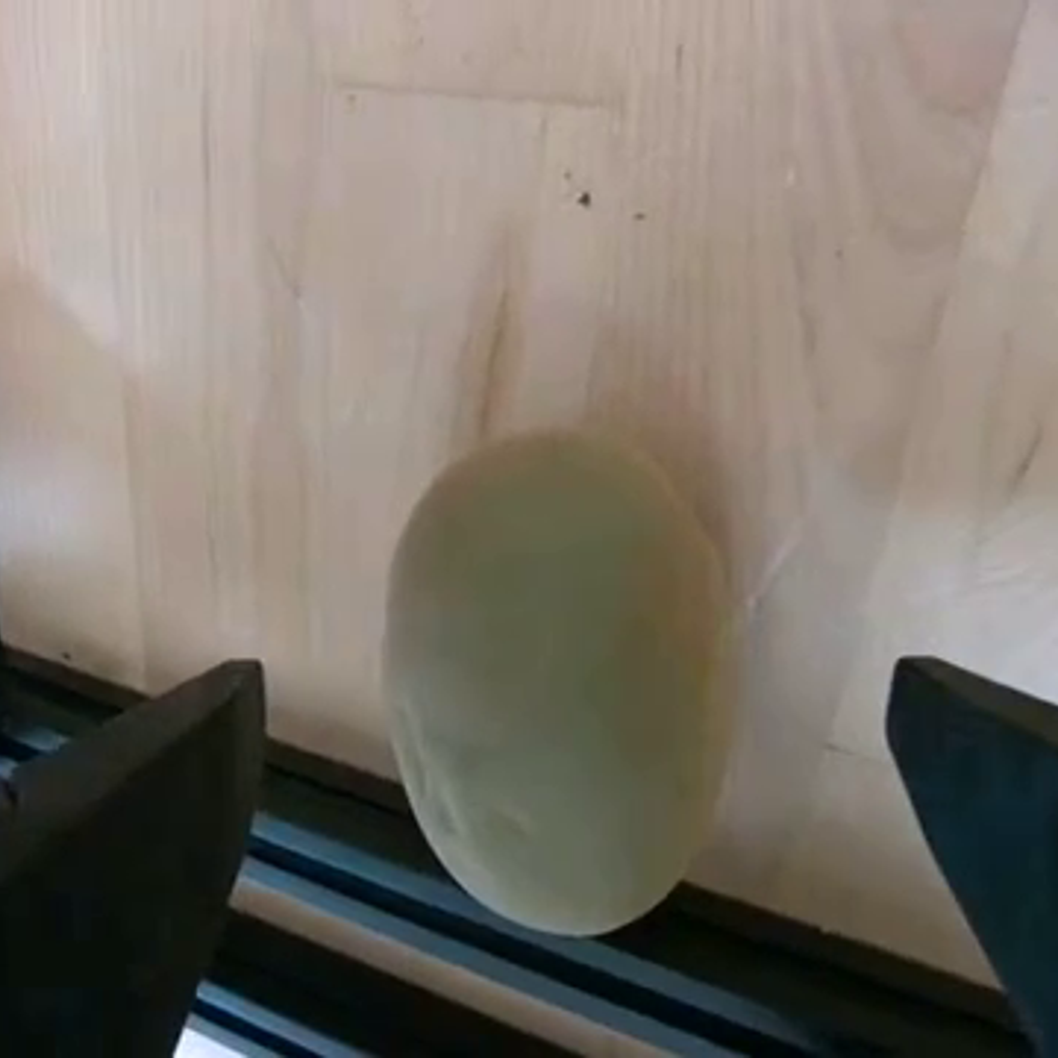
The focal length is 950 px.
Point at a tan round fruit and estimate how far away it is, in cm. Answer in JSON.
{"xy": [553, 662], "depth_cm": 12.4}
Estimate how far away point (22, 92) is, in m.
0.178
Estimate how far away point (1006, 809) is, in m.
0.086
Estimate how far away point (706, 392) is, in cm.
14.3
